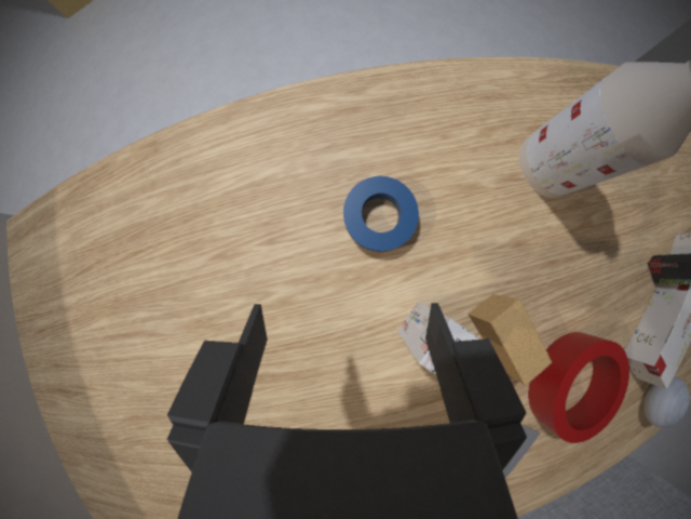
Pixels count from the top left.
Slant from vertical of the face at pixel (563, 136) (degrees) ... 0
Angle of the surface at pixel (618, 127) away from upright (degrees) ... 0
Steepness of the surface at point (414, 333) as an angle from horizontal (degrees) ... 90
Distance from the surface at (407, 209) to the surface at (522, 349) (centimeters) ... 14
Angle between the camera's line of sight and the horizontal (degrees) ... 88
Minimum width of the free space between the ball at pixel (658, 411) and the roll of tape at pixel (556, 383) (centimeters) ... 10
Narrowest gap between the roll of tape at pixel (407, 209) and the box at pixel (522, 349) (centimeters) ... 9
